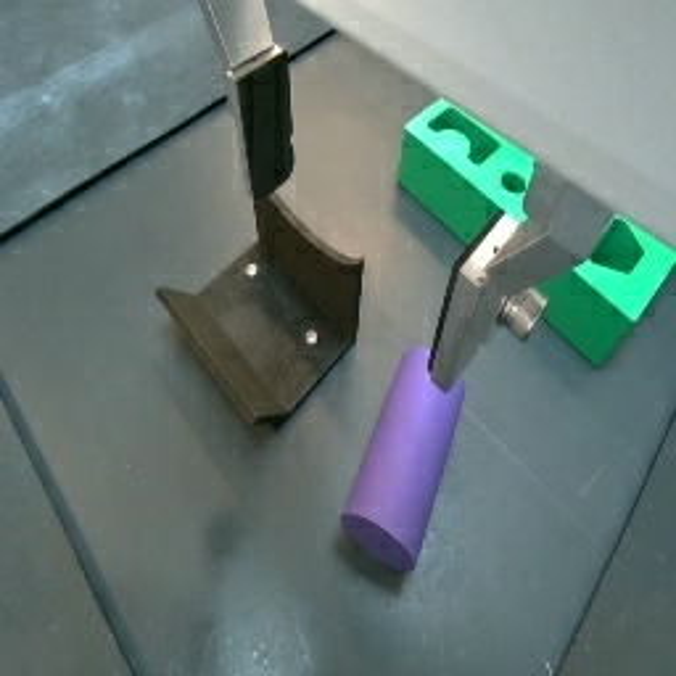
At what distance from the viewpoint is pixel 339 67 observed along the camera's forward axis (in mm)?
523

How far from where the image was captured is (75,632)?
0.229m

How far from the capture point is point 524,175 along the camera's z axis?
36.1cm

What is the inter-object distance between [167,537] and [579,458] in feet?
0.968

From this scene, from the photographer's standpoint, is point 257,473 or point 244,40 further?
point 257,473

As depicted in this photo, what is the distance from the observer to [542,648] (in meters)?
0.247

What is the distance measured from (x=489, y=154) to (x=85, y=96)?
0.403 metres

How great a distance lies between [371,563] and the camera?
0.267 meters

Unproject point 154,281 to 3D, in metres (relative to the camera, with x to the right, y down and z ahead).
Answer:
(-0.157, -0.038, 0.367)

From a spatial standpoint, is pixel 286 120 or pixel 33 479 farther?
pixel 33 479

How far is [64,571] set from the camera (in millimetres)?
247

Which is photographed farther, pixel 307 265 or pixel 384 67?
pixel 384 67

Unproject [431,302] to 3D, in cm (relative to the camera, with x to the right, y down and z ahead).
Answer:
(8.9, -2.3, 36.2)

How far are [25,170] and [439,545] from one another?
44.0cm

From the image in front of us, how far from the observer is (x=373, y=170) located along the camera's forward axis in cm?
43.7

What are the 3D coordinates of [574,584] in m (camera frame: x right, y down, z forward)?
(0.157, 0.120, 0.263)

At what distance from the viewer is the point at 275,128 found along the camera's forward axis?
6.64 inches

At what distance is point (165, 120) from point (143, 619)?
0.371m

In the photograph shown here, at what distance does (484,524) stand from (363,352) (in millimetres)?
131

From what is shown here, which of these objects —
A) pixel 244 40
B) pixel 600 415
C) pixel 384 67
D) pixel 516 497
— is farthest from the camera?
pixel 384 67

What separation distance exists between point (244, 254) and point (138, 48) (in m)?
0.224

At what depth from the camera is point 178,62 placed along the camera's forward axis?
17.88 inches

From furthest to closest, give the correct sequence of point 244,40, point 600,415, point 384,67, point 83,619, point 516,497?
point 384,67 → point 600,415 → point 516,497 → point 83,619 → point 244,40
